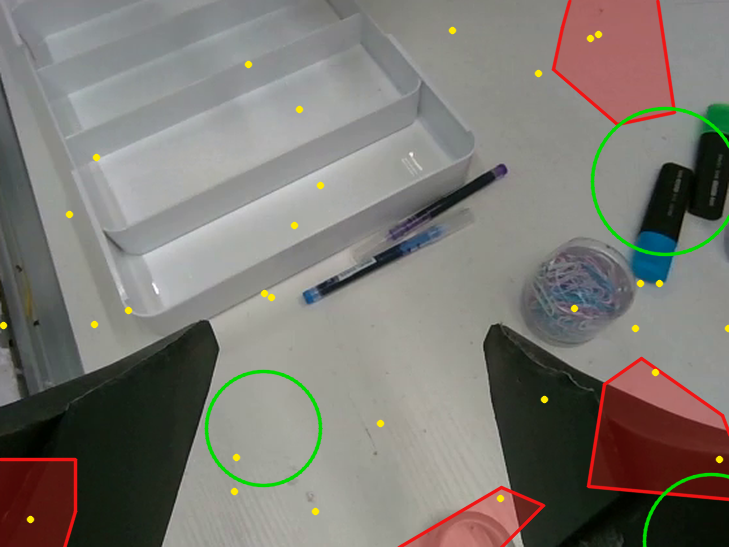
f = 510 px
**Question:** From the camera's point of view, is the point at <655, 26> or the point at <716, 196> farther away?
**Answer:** The point at <655, 26> is deeper.

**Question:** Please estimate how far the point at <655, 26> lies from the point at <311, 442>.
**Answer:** Somewhere around 48.2 centimeters.

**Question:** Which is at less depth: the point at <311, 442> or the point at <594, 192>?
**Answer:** The point at <311, 442> sits closer.

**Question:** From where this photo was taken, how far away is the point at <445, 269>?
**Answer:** It's about 37.6 centimeters away.

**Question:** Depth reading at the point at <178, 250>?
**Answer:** It's about 38.3 centimeters away.

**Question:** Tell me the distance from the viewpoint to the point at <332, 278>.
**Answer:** 36.7 centimeters from the camera.

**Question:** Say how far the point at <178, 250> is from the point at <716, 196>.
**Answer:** About 41.1 centimeters.

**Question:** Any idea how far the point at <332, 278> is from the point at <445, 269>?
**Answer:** My estimate is 8.3 centimeters.

